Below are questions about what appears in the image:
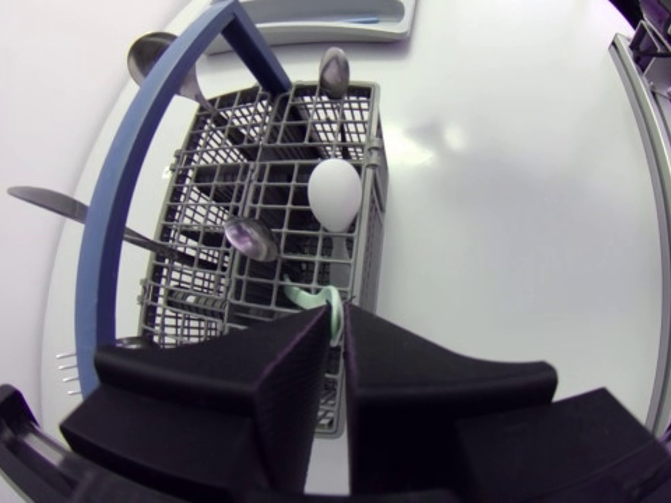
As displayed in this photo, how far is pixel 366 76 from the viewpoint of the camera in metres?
0.336

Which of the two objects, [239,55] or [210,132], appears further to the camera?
[210,132]

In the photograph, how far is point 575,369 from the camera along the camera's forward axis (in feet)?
0.699

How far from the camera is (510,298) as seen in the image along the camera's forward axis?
245 mm

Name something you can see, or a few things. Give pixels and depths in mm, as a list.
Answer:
- white spoon [336, 192]: 150 mm

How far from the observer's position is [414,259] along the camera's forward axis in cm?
27.4

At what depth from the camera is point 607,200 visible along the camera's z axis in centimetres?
23.7

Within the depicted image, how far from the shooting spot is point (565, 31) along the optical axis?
0.960 feet

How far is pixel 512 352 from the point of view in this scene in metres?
0.234

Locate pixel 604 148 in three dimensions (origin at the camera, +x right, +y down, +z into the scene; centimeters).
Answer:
(30.4, -11.1, 24.8)

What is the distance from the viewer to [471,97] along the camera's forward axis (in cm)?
30.0

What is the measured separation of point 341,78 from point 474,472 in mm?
205

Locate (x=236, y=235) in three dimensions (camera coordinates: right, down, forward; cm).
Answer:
(-4.8, -0.7, 14.8)

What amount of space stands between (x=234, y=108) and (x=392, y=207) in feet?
0.543

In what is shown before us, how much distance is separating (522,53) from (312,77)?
28.0 cm

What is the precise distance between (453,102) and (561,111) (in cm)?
13.5

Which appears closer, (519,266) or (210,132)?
(210,132)

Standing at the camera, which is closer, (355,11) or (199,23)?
(199,23)
